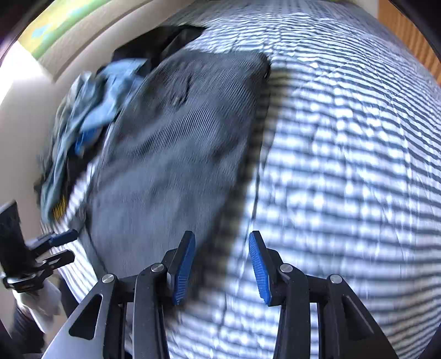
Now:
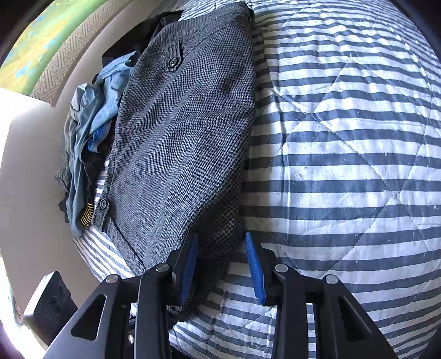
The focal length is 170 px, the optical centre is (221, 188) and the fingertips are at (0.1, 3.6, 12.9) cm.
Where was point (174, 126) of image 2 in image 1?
[161, 175]
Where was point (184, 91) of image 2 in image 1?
[179, 139]
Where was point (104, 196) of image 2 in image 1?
[83, 207]
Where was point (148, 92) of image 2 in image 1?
[145, 119]
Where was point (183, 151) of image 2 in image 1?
[165, 203]
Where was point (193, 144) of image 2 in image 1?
[176, 202]
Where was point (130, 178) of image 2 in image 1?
[110, 201]
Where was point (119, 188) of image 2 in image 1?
[98, 206]
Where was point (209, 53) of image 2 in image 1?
[213, 109]
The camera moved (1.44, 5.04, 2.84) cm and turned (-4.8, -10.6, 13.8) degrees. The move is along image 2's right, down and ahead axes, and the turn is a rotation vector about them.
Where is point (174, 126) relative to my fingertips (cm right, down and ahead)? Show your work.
In image 1: (161, 175)
Lens distortion: too large to triangulate
Estimated depth ≈ 17.4 cm
Right of the camera ≈ -5.2 cm
Down from the camera ≈ -6.8 cm
From the fingertips = (right, down, depth) − fingertips = (-5.2, -6.8, 17.4) − (0.1, 3.6, 12.9) = (-5.3, -10.4, 4.5) cm
If I closed now, would that point be between the fingertips? no
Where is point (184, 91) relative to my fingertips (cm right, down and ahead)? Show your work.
In image 1: (179, 139)
Lens distortion: too large to triangulate
Estimated depth ≈ 18.3 cm
Right of the camera ≈ -4.5 cm
Down from the camera ≈ -11.9 cm
From the fingertips = (right, down, depth) − fingertips = (-4.5, -11.9, 18.3) − (0.1, 3.6, 12.9) = (-4.6, -15.5, 5.4) cm
If I closed now, would that point be between the fingertips? no
